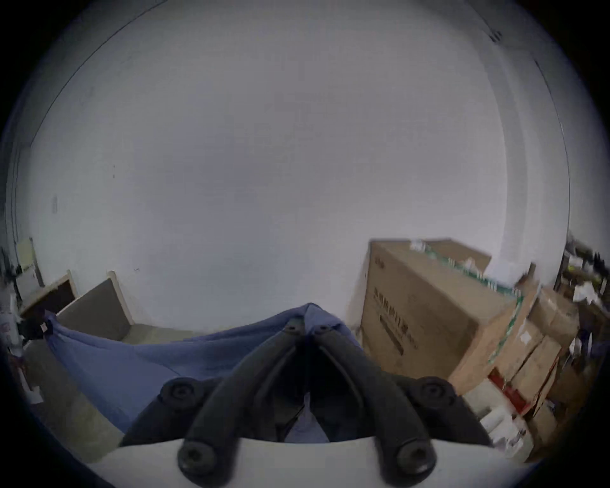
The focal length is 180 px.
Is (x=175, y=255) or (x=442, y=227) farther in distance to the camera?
(x=442, y=227)

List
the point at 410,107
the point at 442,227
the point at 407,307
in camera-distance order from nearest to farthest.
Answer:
the point at 407,307 < the point at 410,107 < the point at 442,227

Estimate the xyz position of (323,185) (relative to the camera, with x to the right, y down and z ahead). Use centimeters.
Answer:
(7.4, -23.9, 70.6)

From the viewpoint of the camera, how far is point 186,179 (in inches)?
25.00

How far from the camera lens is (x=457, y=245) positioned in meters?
0.740

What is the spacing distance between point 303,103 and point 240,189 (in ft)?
1.454

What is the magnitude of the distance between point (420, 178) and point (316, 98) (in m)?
0.606

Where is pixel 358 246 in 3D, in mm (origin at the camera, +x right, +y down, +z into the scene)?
(244, 10, 802)

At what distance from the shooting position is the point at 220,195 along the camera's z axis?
67.4 centimetres

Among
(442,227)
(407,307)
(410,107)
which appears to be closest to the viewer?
(407,307)

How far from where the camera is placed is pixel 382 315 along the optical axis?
669 mm

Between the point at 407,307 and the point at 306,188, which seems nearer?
the point at 407,307

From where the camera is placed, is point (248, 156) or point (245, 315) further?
point (245, 315)

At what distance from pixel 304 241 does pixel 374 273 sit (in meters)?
0.348

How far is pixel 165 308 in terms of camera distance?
791 mm

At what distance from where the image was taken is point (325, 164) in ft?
2.235

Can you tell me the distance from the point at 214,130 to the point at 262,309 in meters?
0.851

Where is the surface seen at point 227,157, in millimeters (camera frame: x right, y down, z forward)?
(-315, -350, 632)

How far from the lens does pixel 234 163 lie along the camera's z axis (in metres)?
0.643

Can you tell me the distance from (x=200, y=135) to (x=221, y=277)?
0.644 meters

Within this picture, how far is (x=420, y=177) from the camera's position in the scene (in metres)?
0.728

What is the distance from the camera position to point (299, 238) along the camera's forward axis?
0.762 meters

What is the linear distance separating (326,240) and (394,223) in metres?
0.338
